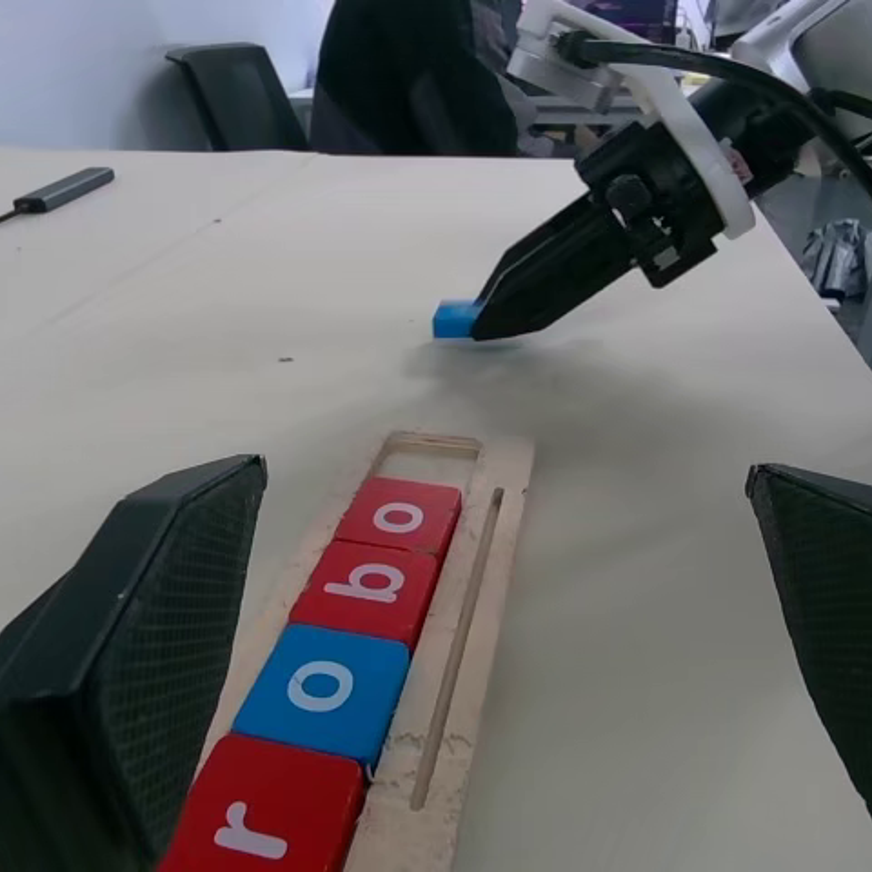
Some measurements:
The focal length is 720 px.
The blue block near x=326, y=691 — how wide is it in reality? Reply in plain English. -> The blue block near x=326, y=691: about 0.032m.
